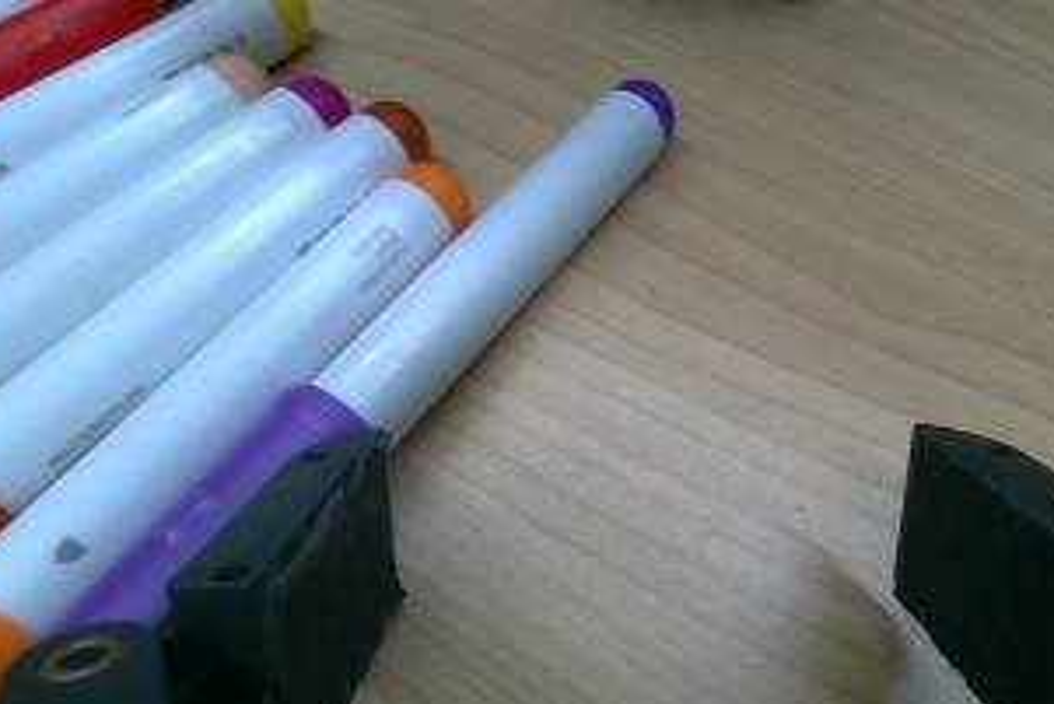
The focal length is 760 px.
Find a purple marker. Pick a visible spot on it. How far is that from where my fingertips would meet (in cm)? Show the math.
Where the fingertips would meet: at (643, 465), depth ≈ 11.2 cm
Purple marker: at (411, 352), depth ≈ 11.1 cm
Forward = object depth − fingertip depth = 11.1 − 11.2 = -0.1 cm
Right of the fingertips ≈ -3.4 cm
Down from the fingertips ≈ -1.7 cm
Distance = √(forward² + right² + down²) = √((-0.1)² + (-3.4)² + (-1.7)²) = 3.8 cm
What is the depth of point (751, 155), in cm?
15.4
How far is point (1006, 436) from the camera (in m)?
0.125
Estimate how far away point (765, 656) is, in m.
0.103
